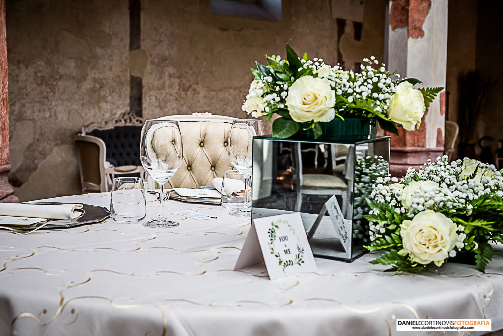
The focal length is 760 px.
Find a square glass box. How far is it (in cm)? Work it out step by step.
Location: (318, 184)
Edges: (253, 165), (366, 201)
Span in the image = sqrt((366 - 253)**2 + (201 - 165)**2) = 119 px
Actual span ~ 20.7 cm
Depth = focal length * actual span / span in the image = 760 * 20.7 / 119 = 132.2 cm
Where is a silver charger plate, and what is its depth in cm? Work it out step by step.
Location: (71, 223)
Edges: (15, 227), (109, 212)
Span in the image = sqrt((109 - 15)**2 + (227 - 212)**2) = 95 px
Actual span ~ 20.1 cm
Depth = focal length * actual span / span in the image = 760 * 20.1 / 95 = 160.8 cm
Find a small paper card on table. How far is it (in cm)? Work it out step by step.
Location: (278, 246)
Edges: (244, 245), (310, 249)
Span in the image = sqrt((310 - 244)**2 + (249 - 245)**2) = 66 px
Actual span ~ 10.8 cm
Depth = focal length * actual span / span in the image = 760 * 10.8 / 66 = 124.4 cm
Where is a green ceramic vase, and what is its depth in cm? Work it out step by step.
Location: (344, 130)
Edges: (292, 137), (376, 126)
Span in the image = sqrt((376 - 292)**2 + (137 - 126)**2) = 85 px
Actual span ~ 15.1 cm
Depth = focal length * actual span / span in the image = 760 * 15.1 / 85 = 135.0 cm
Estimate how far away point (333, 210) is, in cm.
130.6
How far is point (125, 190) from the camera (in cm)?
153.5
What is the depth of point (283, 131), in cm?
132.9
